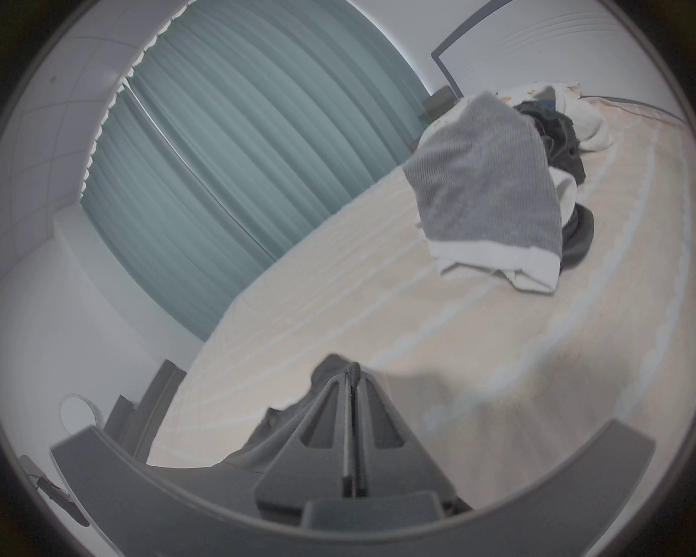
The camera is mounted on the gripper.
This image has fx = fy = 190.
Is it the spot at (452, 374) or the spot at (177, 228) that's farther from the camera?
I think the spot at (177, 228).

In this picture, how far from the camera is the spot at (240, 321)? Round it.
I'd say 67 cm.

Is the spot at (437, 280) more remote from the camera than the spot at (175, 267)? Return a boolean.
false

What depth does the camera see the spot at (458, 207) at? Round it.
Roughly 19 cm from the viewpoint.

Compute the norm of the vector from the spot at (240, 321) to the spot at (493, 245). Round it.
79 cm or so.

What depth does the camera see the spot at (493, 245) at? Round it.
Around 14 cm.

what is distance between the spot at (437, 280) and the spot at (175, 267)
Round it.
About 228 cm apart.

